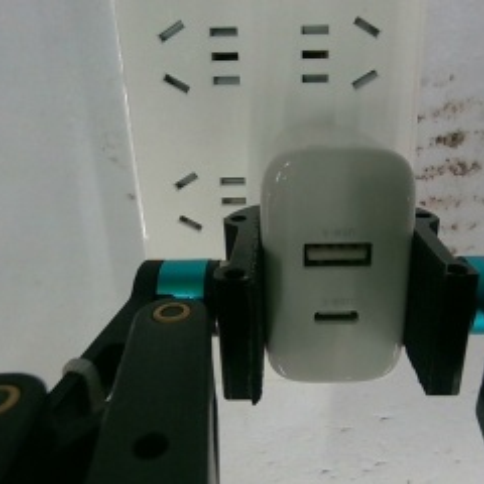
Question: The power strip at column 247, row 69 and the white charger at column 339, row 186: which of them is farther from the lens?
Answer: power strip

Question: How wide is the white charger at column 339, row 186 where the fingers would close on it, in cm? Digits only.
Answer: 3.0

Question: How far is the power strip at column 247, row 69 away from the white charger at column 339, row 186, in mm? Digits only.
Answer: 56

